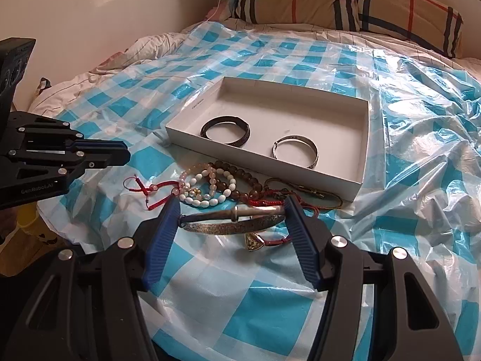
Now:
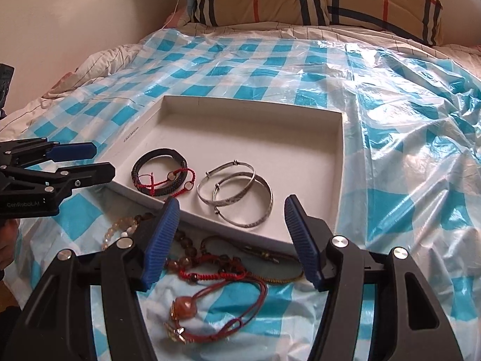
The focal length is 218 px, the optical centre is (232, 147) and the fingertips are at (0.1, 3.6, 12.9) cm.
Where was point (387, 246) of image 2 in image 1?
[400, 192]
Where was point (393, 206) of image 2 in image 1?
[404, 167]
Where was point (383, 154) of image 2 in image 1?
[397, 133]
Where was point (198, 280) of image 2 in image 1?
[266, 206]
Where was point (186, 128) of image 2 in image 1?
[243, 103]
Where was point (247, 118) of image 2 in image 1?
[294, 99]
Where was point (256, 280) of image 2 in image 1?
[308, 207]
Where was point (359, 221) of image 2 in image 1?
[379, 174]
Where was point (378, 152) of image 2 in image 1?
[394, 131]
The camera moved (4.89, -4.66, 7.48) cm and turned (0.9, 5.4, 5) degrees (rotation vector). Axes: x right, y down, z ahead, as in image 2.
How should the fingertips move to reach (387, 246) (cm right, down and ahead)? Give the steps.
Same point in image 1: (400, 192)
Lens distortion: too large to triangulate
Estimated depth: about 14.0 cm
Right of the camera: about 13.7 cm
Down from the camera: about 8.7 cm
Offset = (right, down, depth) - fingertips = (13.7, 8.7, 14.0) - (0.1, 3.6, 12.9) = (13.6, 5.1, 1.1) cm
Would closing now pinch that exact spot? no
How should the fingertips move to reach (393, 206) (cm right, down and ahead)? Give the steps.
Same point in image 1: (404, 167)
Lens distortion: too large to triangulate
Estimated depth: about 16.5 cm
Right of the camera: about 16.0 cm
Down from the camera: about 5.8 cm
Offset = (right, down, depth) - fingertips = (16.0, 5.8, 16.5) - (0.1, 3.6, 12.9) = (15.9, 2.2, 3.6) cm
Would closing now pinch that exact spot? no
